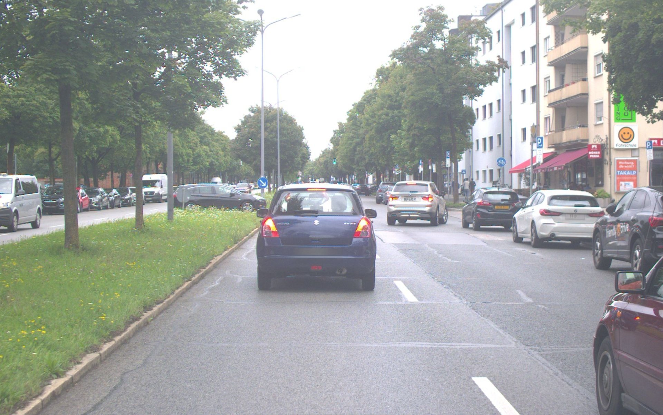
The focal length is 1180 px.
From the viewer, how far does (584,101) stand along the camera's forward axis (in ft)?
237

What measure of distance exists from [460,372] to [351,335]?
91.1 inches

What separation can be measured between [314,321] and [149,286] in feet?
8.03

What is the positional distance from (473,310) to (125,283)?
14.1 ft

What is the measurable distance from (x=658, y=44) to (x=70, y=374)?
2914 cm

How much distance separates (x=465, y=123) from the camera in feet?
255

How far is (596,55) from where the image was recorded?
71372 mm

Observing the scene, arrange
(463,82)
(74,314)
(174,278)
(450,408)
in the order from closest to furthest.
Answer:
(450,408), (74,314), (174,278), (463,82)

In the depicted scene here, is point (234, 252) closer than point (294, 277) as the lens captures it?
No

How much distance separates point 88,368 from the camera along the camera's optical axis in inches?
355

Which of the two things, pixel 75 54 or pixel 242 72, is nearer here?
pixel 75 54

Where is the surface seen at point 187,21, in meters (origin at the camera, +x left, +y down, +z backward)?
(2.60, -3.31, -21.70)

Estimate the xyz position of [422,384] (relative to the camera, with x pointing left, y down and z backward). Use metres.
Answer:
(-0.72, 1.39, -9.13)

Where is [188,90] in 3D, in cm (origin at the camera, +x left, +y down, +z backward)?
(325, -258, -2724)

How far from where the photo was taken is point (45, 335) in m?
9.84

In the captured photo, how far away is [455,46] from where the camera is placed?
233 feet

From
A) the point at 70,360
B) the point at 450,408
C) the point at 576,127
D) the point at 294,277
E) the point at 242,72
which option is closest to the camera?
the point at 450,408

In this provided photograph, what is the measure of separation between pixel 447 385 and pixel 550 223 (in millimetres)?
20415

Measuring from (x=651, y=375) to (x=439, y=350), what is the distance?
473 centimetres

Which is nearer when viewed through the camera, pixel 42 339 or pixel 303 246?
pixel 42 339

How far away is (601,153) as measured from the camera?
65.6 meters

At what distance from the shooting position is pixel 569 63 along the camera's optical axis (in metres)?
76.7

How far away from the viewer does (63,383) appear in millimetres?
8407
